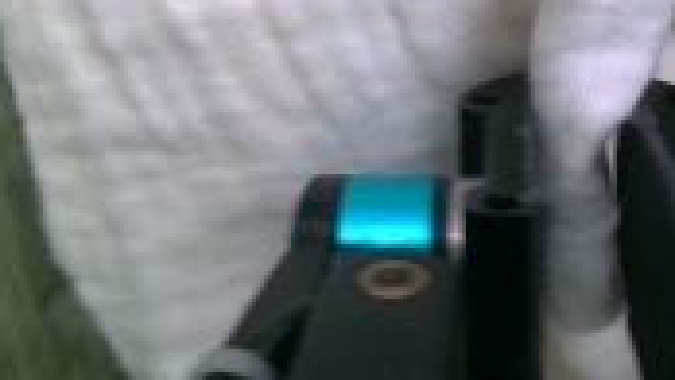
The spot at (463, 83) is how far from the spot at (29, 137) in cm? Digits only.
Answer:
5.3
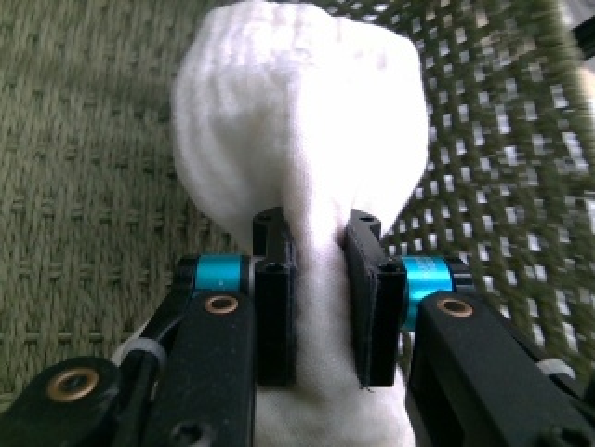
The spot at (434, 90) is how far from the basket wall near (19, 187) in cm? Digits only.
Answer:
19.3
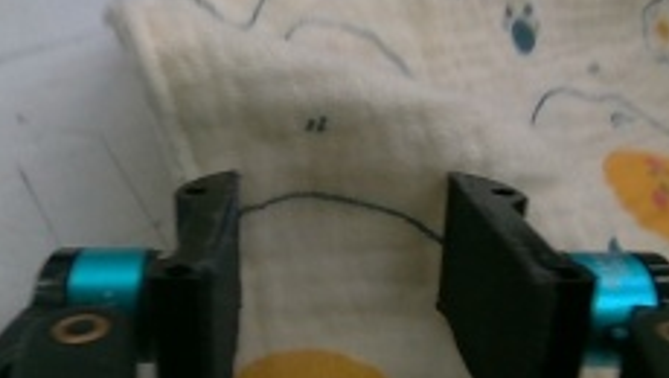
The spot at (100, 143) is how far from the cloth near (539, 33) in cm? Digits only.
Answer:
13.7
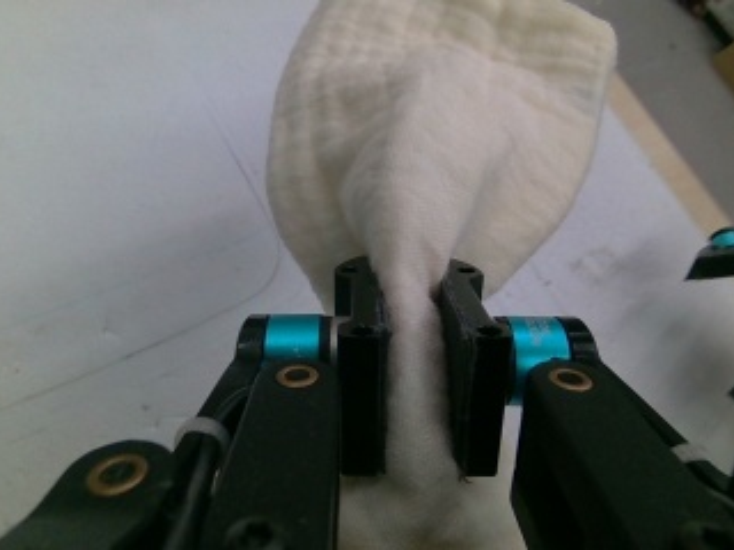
The spot at (579, 159) is how far from the cloth near (443, 127) in cm? Digits only.
Answer:
4.5
